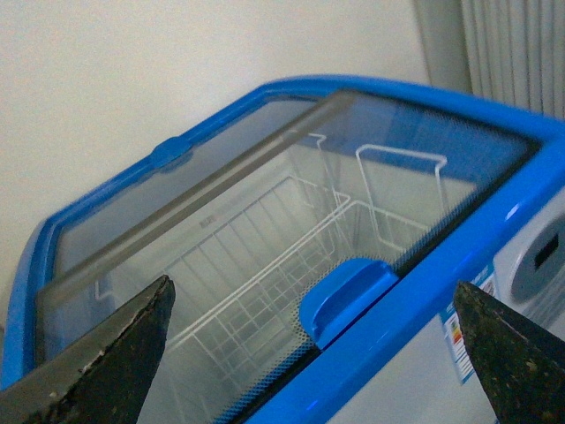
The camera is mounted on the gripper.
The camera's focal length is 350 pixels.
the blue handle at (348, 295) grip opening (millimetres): 36
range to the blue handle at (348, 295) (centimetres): 25
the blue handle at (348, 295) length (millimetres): 74
